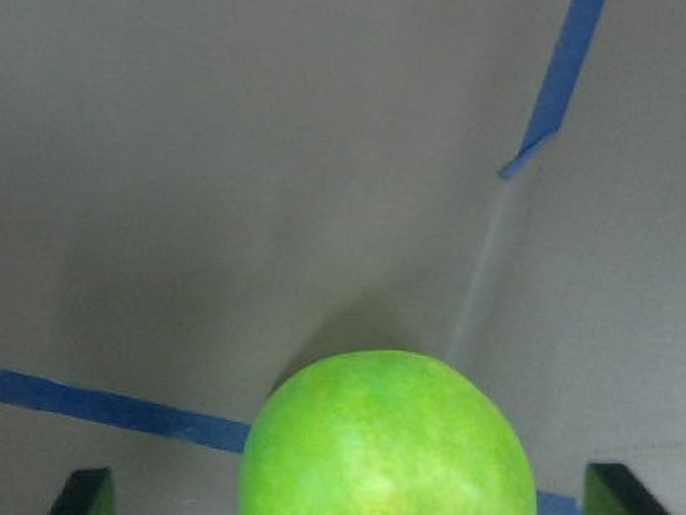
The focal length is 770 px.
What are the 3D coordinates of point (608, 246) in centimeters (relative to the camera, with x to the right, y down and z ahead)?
(8.2, -0.4, 24.6)

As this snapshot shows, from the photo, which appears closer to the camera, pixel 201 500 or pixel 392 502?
pixel 392 502

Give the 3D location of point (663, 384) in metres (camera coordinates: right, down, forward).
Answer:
(0.103, 0.041, 0.262)

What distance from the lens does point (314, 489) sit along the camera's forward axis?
0.191 m

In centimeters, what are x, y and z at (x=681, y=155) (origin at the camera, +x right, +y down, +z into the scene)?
(10.4, -3.2, 24.3)

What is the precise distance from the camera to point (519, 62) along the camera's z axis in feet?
0.742

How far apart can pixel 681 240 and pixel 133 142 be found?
0.561 feet

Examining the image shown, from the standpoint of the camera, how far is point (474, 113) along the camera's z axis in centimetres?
22.7

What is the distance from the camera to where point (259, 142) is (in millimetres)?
217

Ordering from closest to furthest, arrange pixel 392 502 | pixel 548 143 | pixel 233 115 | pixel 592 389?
pixel 392 502 → pixel 233 115 → pixel 548 143 → pixel 592 389

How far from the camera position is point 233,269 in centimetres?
22.5

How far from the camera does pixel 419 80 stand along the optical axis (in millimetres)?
222

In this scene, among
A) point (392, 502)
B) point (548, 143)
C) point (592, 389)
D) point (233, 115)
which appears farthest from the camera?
point (592, 389)

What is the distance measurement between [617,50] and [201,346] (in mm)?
151

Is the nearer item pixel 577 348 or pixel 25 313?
pixel 25 313

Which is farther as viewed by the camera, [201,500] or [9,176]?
[201,500]

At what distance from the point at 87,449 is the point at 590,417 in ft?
0.522

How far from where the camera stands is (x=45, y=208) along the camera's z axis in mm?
210

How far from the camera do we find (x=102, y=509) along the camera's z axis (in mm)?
138

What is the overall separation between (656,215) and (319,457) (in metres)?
0.132

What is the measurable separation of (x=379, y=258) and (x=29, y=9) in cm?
12.1

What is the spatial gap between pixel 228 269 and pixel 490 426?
84 millimetres

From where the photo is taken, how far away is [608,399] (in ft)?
0.851
